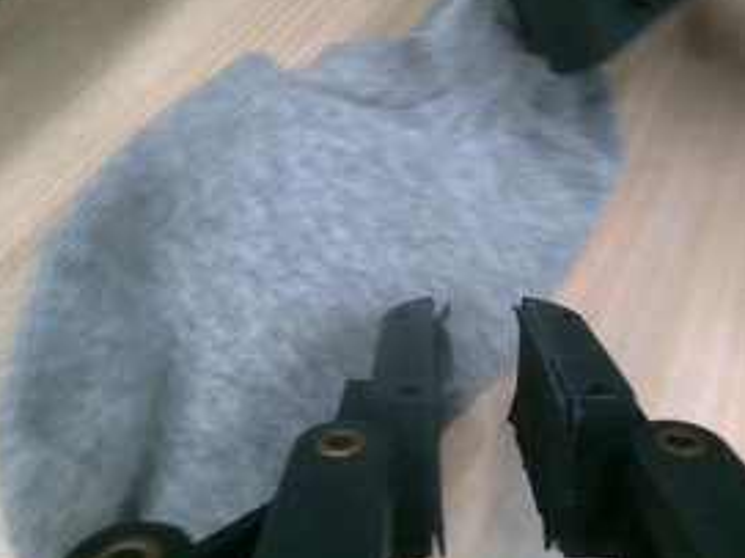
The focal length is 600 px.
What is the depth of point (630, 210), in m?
0.153
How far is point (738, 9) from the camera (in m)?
0.210
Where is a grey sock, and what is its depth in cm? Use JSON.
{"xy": [388, 177], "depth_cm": 13.0}
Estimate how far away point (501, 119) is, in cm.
14.6
